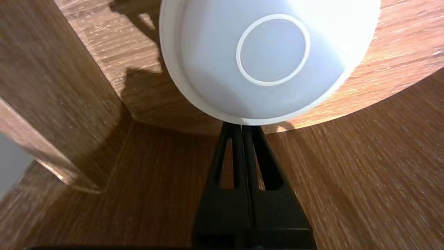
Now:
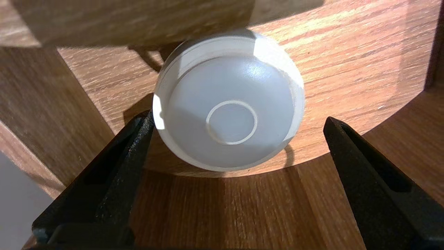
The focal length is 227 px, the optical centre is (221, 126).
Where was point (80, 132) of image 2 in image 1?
[60, 68]
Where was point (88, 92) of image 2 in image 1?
[68, 18]
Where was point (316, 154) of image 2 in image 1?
[345, 111]
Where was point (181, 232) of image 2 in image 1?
[192, 195]
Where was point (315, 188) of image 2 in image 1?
[346, 149]
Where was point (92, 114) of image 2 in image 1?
[76, 49]
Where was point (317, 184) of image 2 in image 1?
[349, 144]
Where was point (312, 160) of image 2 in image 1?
[341, 118]
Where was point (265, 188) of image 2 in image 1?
[286, 148]
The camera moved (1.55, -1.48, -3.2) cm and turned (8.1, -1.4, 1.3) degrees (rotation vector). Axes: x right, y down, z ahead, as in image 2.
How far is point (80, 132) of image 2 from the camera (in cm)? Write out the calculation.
Match in image 1: (60, 68)
Lens distortion: small
Corrected for the turn = (60, 68) rotated by (-8.1, 1.4, -1.3) degrees = (71, 105)
Disparity in y = 105 - 132 = -27 px
Pixels from centre = 105 - 126 = -21 px
Depth = (focal length * move down - pixels from centre * move ahead) / disparity = (227 * (-1.48) - (-21) * (-3.2)) / (-27) = (-335.96 - 67.2) / (-27) = -403.16 / (-27) = 14.9 cm
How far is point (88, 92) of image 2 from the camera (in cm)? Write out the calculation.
Match in image 1: (68, 18)
Lens distortion: small
Corrected for the turn = (68, 18) rotated by (-8.1, 1.4, -1.3) degrees = (82, 60)
Disparity in y = 60 - 92 = -32 px
Pixels from centre = 60 - 126 = -66 px
Depth = (focal length * move down - pixels from centre * move ahead) / disparity = (227 * (-1.48) - (-66) * (-3.2)) / (-32) = (-335.96 - 211.2) / (-32) = -547.16 / (-32) = 17.1 cm
